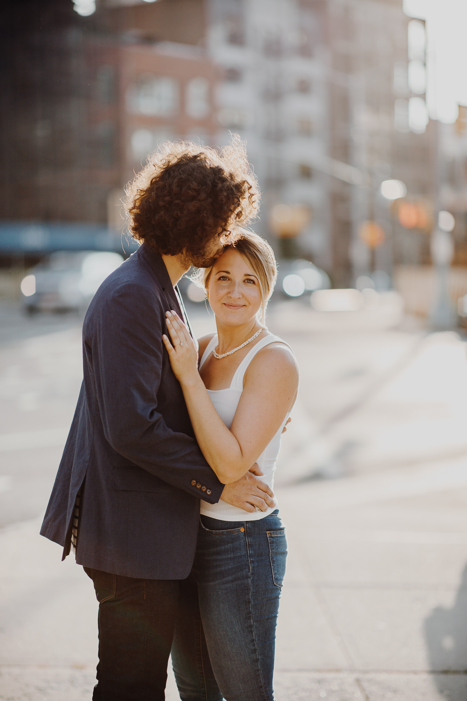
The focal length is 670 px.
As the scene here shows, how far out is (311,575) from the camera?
386 centimetres

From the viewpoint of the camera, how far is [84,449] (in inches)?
76.3

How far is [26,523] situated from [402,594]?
2573 millimetres

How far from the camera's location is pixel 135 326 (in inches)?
69.8

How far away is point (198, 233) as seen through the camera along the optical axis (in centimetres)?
186

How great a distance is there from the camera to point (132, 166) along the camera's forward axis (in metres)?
41.7

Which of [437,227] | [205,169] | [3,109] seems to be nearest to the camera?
[205,169]

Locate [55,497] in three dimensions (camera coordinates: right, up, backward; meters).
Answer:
(-0.54, -0.44, -2.03)

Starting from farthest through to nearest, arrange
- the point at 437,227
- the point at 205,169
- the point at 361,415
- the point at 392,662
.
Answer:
the point at 437,227, the point at 361,415, the point at 392,662, the point at 205,169

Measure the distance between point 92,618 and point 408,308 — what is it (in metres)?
22.0

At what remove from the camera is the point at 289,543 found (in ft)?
14.3

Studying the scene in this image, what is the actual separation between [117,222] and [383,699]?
3861 cm

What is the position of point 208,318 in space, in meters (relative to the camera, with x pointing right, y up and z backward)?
(-0.80, 1.01, -21.33)

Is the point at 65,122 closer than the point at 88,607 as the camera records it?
No

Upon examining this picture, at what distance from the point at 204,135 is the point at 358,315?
25.4 metres

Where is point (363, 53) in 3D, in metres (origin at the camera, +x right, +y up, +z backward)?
(11.39, 26.01, -58.62)

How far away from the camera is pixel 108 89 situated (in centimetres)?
4044

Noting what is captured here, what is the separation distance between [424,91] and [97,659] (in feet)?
224

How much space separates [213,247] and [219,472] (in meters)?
0.65

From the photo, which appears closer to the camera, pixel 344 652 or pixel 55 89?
pixel 344 652

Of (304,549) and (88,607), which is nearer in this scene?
(88,607)

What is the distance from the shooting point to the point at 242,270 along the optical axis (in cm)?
214

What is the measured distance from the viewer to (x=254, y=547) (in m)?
2.02
